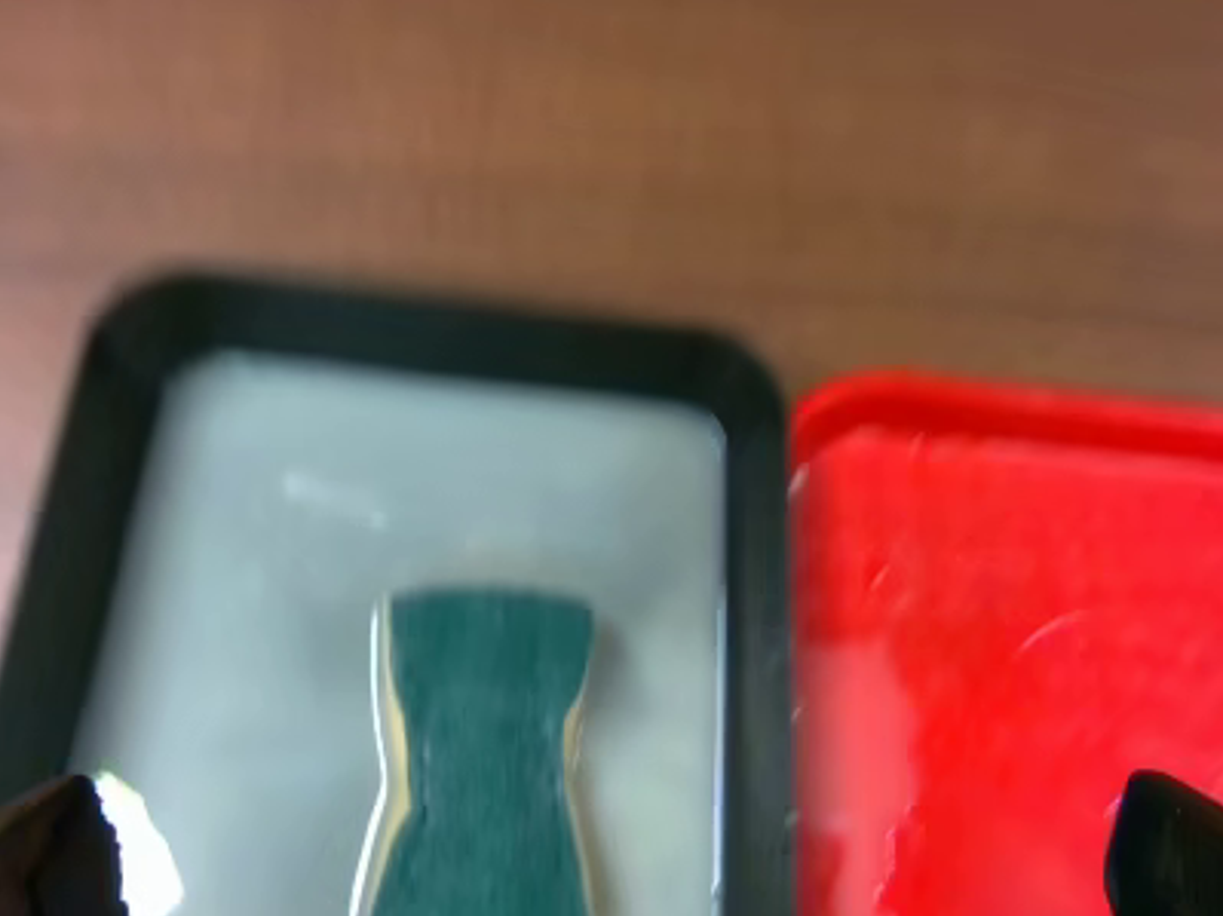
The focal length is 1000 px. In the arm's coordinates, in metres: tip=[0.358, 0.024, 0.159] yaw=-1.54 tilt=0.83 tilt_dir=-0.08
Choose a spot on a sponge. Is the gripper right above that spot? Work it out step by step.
Sponge: pixel (485, 647)
Going straight down, the gripper lands at: (532, 845)
Offset right in the picture ~ -0.014 m
Offset up in the picture ~ 0.046 m
Picture right, in the arm's axes = (cos(yaw), sin(yaw)) = (cos(-1.54), sin(-1.54)) = (0.031, -1.000)
Picture up, in the arm's axes = (-sin(yaw), cos(yaw)) = (1.000, 0.031)
Move = offset right * picture right + offset up * picture up = -0.014 * (0.031, -1.000) + 0.046 * (1.000, 0.031) = (0.046, 0.015) m
New position = tip + move = (0.358, 0.024) + (0.046, 0.015) = (0.404, 0.039) m
Length of the move = sqrt(0.046**2 + 0.015**2) = 0.048 m
Lined up (within 0.02 m)? 0.048 >= 0.02, so no
